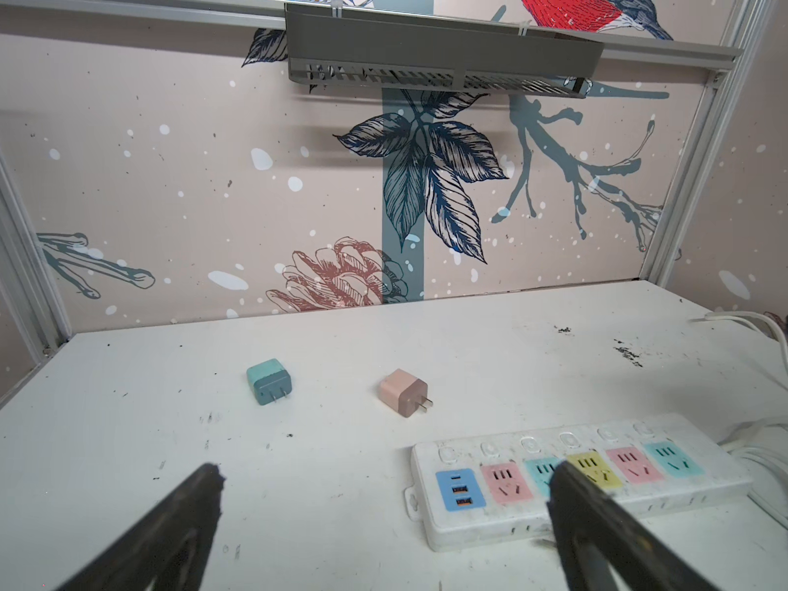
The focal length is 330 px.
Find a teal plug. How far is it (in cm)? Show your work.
Position in the image: (269, 378)
Edge pixels: (261, 363), (278, 398)
Size in pixels = √((278 - 261)² + (398 - 363)²) = 39 px
True size ≈ 4.6 cm
Depth = focal length × true size / size in pixels = 330 × 4.6 / 39 = 38.9 cm
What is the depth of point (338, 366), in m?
0.466
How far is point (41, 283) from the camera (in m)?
0.507
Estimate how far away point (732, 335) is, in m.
0.561
